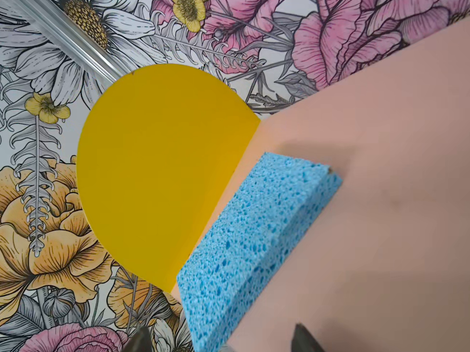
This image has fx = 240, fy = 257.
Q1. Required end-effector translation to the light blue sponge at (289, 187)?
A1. 4 cm to the right, 3 cm up, 7 cm forward.

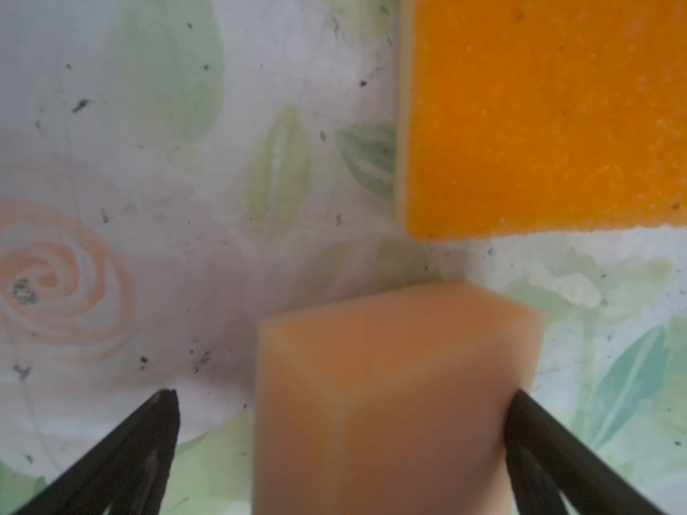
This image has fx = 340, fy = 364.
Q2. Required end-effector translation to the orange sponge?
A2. 7 cm to the right, 8 cm up, 2 cm forward.

